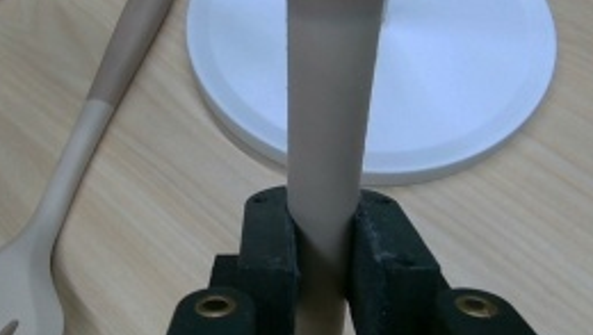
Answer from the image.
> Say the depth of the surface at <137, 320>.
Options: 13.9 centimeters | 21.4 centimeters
21.4 centimeters
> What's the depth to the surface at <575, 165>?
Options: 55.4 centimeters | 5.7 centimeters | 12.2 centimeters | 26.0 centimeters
26.0 centimeters
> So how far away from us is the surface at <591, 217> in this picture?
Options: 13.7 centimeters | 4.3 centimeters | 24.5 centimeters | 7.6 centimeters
24.5 centimeters
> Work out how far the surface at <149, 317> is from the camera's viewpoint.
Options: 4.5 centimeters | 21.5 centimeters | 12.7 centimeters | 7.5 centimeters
21.5 centimeters
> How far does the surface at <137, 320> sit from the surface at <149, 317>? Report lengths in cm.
0.5 centimeters
